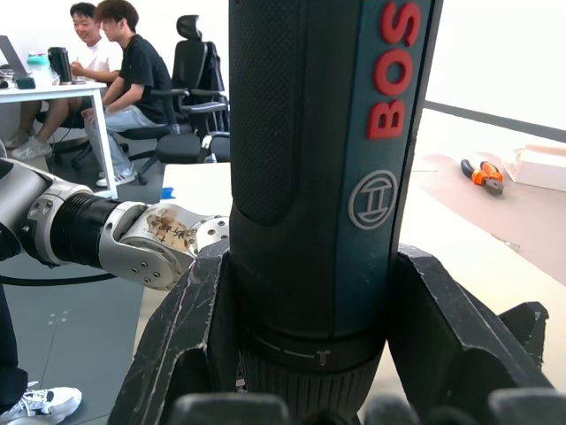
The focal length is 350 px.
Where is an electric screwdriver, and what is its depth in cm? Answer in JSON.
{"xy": [329, 74], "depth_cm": 5.4}
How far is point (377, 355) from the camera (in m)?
0.08
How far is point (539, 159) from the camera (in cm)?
56.6
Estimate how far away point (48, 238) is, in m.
0.26
